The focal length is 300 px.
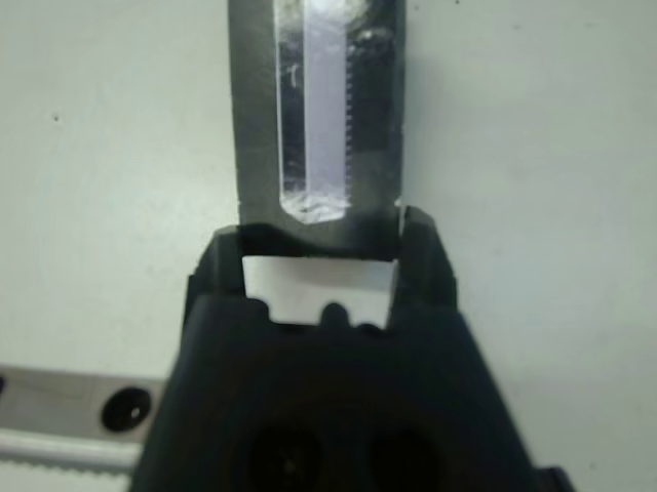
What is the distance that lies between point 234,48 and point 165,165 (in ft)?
0.229

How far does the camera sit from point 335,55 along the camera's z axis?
0.089 meters

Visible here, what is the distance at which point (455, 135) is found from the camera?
13.2 centimetres

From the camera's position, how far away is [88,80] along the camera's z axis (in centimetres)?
15.7

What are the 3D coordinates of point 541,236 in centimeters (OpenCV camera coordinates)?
(9.3, -0.4, 12.1)

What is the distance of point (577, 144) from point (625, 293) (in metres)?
0.063

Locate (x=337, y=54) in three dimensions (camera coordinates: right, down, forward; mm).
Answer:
(8, -57, 89)

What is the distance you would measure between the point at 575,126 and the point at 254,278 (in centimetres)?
15.1

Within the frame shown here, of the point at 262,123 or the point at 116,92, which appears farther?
the point at 116,92

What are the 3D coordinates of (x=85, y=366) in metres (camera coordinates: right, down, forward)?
(-0.098, 0.052, 0.131)

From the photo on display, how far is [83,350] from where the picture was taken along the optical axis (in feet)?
0.433

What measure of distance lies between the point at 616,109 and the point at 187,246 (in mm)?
197

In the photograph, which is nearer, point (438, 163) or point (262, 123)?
point (262, 123)

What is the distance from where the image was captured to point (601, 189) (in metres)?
0.122

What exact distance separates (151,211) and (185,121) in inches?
1.84

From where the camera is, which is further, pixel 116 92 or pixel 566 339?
pixel 116 92

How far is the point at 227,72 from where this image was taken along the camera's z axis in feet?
0.489

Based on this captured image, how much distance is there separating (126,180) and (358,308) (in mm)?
123

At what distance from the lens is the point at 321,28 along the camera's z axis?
0.293 feet

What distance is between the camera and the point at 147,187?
14.2cm

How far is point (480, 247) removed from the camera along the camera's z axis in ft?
0.402
